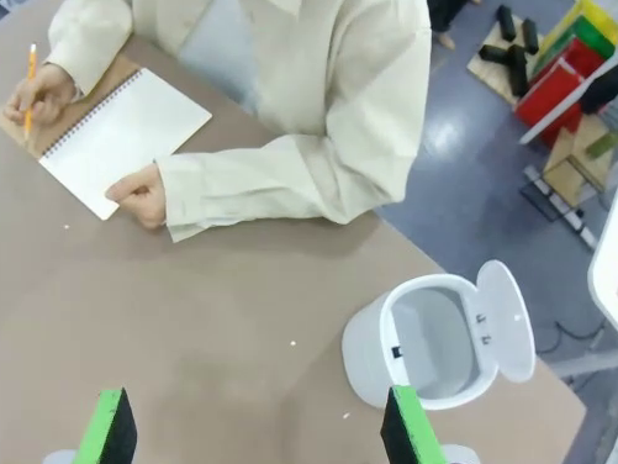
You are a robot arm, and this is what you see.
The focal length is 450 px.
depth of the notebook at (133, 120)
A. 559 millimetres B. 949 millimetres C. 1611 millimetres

A. 559 millimetres

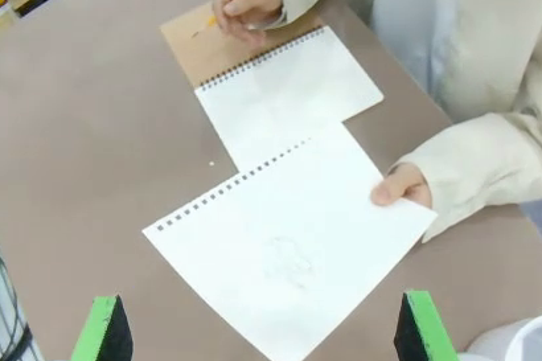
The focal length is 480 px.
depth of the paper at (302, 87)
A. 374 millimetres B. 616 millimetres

B. 616 millimetres

